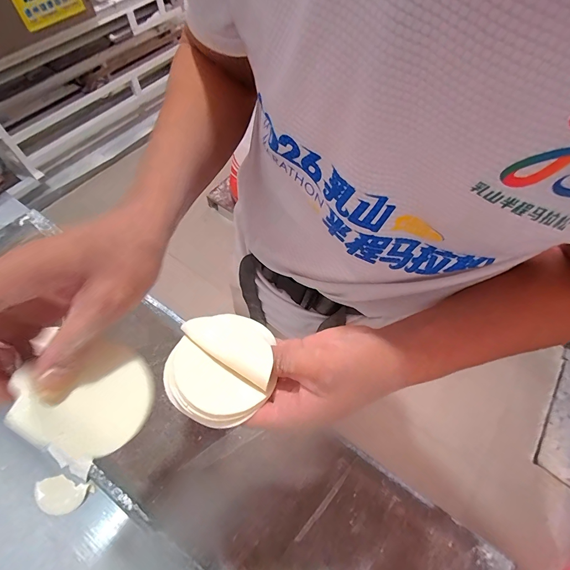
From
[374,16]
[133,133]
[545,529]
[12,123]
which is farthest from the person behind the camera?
[133,133]

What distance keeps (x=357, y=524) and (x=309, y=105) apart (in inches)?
21.46

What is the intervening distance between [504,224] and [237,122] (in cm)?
29.4

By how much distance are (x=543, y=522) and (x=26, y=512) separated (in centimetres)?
155.2

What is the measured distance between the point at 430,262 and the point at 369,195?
3.69 inches

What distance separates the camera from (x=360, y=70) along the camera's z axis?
7.07 inches

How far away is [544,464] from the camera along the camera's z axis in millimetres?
1284

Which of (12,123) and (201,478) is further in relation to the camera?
(12,123)

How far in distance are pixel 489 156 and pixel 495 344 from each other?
17.9 cm

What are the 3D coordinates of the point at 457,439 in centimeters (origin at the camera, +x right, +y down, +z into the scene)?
(70.0, 62.8, 134.1)

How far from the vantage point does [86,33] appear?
5.758ft

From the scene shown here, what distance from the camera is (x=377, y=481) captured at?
0.51 meters

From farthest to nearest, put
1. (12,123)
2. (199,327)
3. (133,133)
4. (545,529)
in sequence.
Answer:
(133,133) → (12,123) → (545,529) → (199,327)

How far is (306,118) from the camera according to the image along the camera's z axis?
0.23 meters

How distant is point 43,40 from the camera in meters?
1.54

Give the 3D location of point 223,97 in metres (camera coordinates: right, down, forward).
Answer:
(-0.066, -0.203, 0.357)

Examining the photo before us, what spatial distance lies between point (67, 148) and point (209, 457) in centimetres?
231.8

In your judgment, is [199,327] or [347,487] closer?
[199,327]

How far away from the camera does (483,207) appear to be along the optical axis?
0.21 meters

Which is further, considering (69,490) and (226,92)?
(69,490)

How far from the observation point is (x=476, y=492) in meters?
1.23

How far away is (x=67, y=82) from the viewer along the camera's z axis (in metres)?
2.19

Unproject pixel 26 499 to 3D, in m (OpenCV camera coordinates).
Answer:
(-0.384, 0.320, 0.492)
